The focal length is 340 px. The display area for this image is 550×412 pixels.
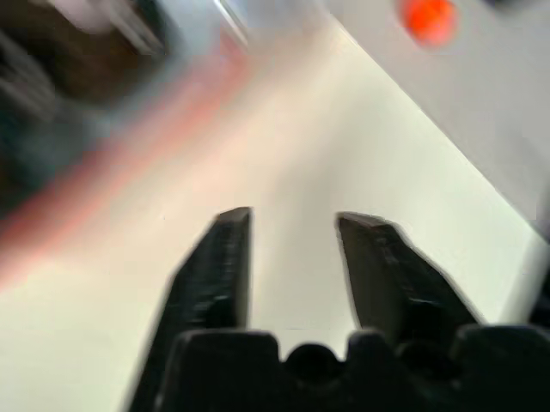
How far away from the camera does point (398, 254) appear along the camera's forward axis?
7.3cm

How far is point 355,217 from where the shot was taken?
0.096 meters

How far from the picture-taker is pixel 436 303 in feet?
0.213

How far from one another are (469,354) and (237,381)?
38mm

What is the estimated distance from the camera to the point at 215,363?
0.179 feet

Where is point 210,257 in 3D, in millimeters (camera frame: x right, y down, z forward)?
(-13, 11, 72)

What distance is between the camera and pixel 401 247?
7.5 centimetres

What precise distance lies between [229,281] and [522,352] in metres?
0.051

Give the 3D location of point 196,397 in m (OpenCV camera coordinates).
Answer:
(-0.011, 0.028, 0.050)

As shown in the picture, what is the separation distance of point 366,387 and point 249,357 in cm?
1.9

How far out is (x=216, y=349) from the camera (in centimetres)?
5.7

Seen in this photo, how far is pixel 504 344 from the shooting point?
56 millimetres

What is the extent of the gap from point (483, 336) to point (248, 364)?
0.040m

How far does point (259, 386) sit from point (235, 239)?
1.30 inches

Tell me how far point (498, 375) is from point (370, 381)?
20mm

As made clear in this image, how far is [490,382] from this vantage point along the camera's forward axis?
5.2 centimetres

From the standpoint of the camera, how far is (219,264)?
0.070 meters

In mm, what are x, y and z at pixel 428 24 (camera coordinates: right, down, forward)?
(133, -153, 288)
